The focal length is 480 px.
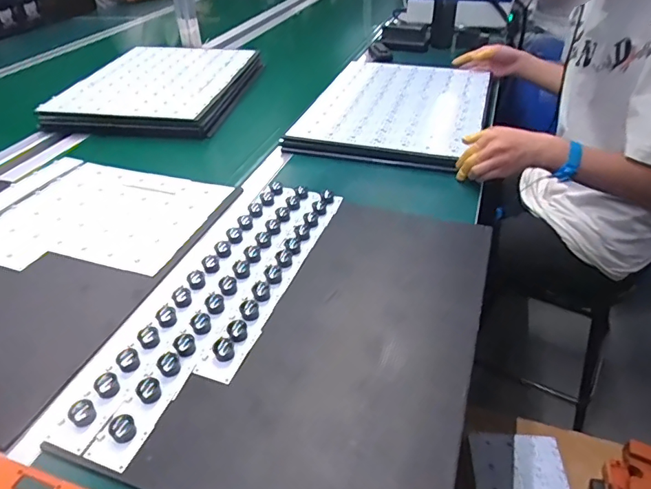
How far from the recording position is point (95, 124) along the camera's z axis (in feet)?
3.151

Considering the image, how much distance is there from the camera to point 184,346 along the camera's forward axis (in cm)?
51.1

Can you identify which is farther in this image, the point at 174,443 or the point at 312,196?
the point at 312,196

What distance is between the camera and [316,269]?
63.0 cm

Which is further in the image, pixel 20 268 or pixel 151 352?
pixel 20 268

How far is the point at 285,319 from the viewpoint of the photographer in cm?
56.2

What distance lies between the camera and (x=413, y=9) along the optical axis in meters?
1.427

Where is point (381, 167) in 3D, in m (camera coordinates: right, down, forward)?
(0.098, -0.136, 0.839)

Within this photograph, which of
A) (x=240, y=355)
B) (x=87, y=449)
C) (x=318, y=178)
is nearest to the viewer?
(x=87, y=449)

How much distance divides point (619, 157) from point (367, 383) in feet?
1.815

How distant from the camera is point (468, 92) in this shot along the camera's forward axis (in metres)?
1.023

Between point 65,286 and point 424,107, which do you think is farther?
point 424,107

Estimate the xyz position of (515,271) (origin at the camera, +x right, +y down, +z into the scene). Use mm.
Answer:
(404, 56, 1018)

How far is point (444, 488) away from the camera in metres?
0.398

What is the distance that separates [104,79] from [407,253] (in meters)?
0.885

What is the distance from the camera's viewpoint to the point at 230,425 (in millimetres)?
459

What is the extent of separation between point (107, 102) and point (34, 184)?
0.286 m

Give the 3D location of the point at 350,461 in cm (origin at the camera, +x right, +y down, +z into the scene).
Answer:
(2.3, 19.5, 42.9)

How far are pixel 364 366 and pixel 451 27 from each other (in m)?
1.156

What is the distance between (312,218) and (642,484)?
760 mm

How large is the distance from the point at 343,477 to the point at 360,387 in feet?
0.313

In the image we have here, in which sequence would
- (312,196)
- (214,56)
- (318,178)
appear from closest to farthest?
(312,196) < (318,178) < (214,56)

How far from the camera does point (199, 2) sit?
2.338 meters
